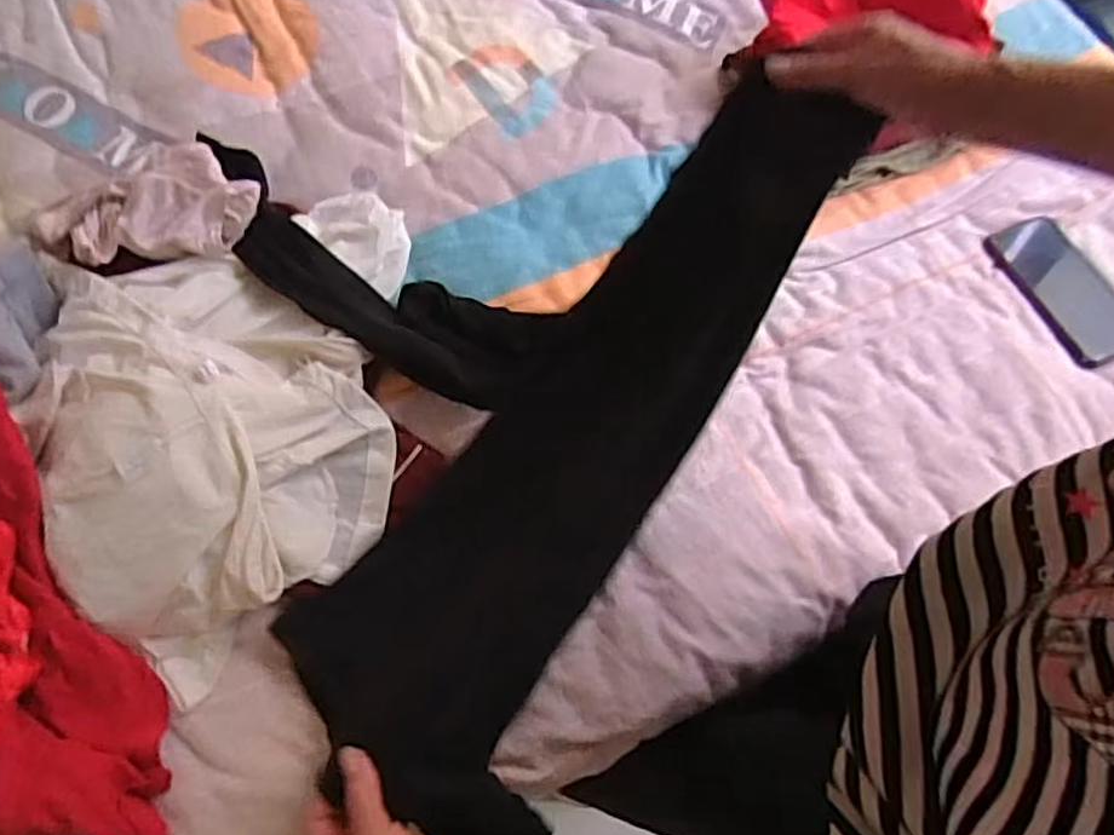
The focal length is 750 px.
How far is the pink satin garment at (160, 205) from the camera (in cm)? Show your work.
Opposite edges: (32, 221), (261, 199)
Real size ≈ 20.2 cm
Apparent size = √((261 − 32)² + (221 − 199)²) = 230 px
Depth = focal length × real size ÷ apparent size = 750 × 20.2 ÷ 230 = 65.9 cm
